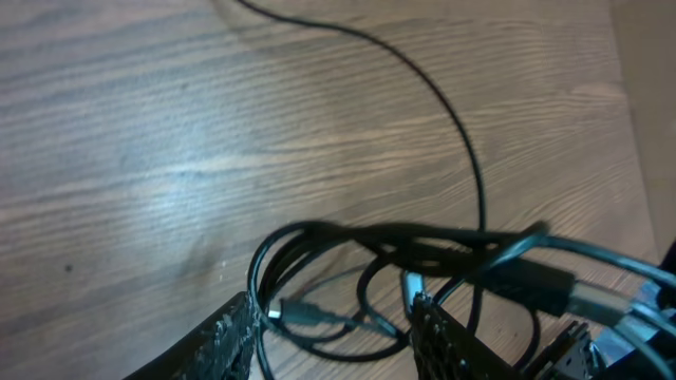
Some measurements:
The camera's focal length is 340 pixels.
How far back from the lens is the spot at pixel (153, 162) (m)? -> 0.251m
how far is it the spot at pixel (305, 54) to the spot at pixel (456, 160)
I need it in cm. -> 22.7cm
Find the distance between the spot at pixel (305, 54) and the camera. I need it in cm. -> 32.6cm
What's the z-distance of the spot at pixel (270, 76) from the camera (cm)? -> 30.6cm
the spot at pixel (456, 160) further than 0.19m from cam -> yes
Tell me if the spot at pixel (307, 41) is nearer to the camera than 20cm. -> no
